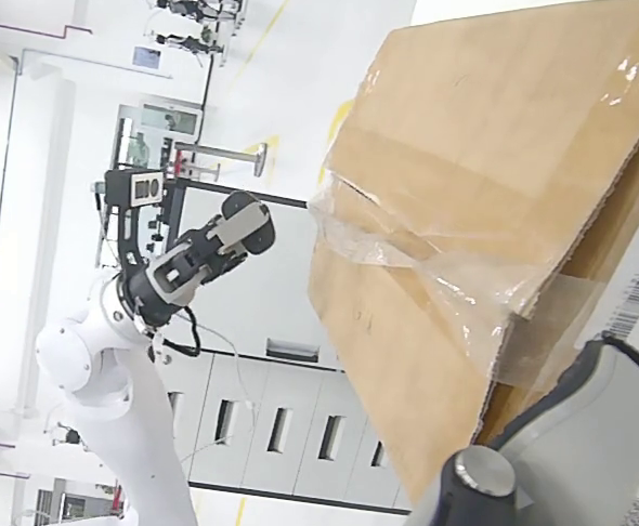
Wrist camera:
Distance of point <186, 76> from the lens? A rough figure will do.
Answer: 569 cm
Compute the norm of the vector from the box located at <503, 212> to point <598, 291>. A rough figure will do.
Answer: 5 cm
How far into the scene is point <414, 475>, counting from the camera? A rough figure will do.
Answer: 28 cm
what is distance of the box located at <503, 212> to the camera
A rough figure will do.
Answer: 25 cm
How far back from the lens is point <372, 103>? A rough figure will do.
Answer: 44 cm
I wonder if point <626, 141> is further away from the camera than point <421, 47>.
Answer: no
What's the z-distance of point <598, 291> from the camera? A rough figure will do.
Answer: 22 cm
Guess how far point <542, 146> is from the lens. A rough figure will do.
Answer: 24 cm
